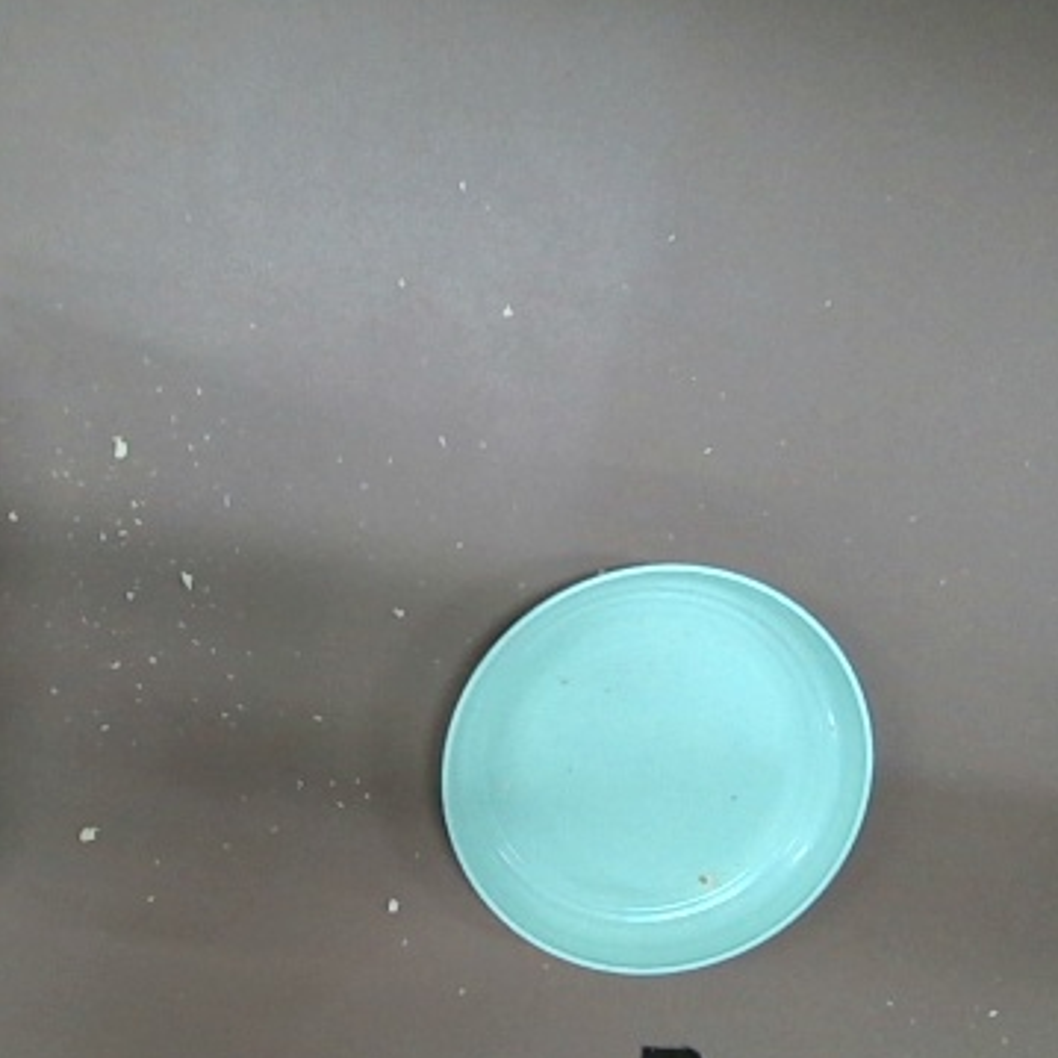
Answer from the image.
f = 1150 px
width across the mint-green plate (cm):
19.8
